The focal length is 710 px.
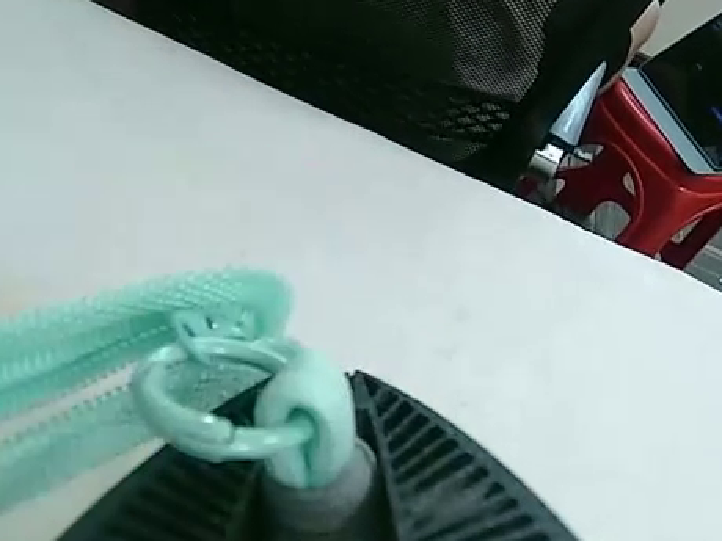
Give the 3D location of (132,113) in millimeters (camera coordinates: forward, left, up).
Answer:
(430, 138, 95)

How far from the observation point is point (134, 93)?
0.44 m

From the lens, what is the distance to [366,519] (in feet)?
0.36

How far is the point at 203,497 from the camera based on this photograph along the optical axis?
0.321 ft

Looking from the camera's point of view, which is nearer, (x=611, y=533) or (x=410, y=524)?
(x=410, y=524)

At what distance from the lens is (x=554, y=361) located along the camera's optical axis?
42.8 cm

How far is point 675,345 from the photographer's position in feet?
1.55

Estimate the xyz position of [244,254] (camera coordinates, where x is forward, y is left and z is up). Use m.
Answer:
(0.396, 0.065, 0.009)

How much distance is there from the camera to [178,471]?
0.339ft

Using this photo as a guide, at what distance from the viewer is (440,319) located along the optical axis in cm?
41.7

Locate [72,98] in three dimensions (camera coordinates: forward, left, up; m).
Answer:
(0.421, 0.170, 0.102)

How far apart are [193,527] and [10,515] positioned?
22.9cm

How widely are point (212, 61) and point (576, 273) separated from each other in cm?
28.7

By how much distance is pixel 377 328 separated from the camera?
0.40 meters

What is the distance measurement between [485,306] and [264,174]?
0.16m

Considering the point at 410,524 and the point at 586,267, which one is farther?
the point at 586,267

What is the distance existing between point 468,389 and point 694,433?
0.15 meters

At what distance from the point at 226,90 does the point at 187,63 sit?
3.2 centimetres

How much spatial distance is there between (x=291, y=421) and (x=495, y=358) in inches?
12.54

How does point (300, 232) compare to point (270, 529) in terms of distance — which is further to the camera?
point (300, 232)

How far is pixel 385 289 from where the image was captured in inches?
16.38
